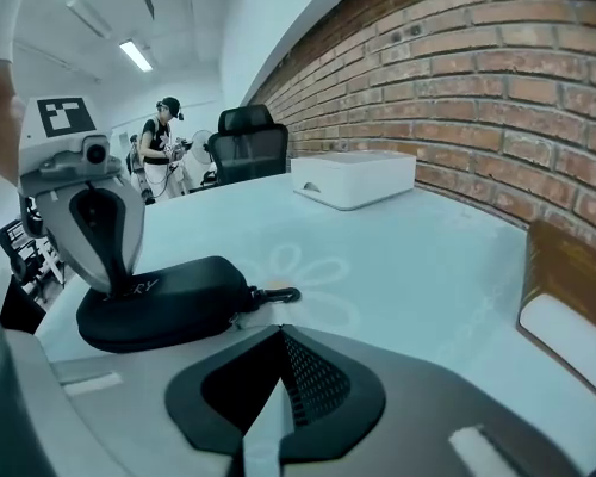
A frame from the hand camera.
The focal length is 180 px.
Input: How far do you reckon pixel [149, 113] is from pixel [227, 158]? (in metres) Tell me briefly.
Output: Taking depth into account, pixel [149, 113] and pixel [227, 158] are 4.033 meters apart.
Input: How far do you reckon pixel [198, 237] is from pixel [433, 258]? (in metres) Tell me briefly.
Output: Taking depth into account, pixel [198, 237] and pixel [433, 258] are 0.353 meters apart.
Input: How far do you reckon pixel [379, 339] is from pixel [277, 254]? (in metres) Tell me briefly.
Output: Taking depth into account, pixel [379, 339] and pixel [277, 254] are 0.150 meters apart.
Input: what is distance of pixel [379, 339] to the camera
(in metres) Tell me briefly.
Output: The camera is separated from pixel [379, 339] by 0.120 meters.
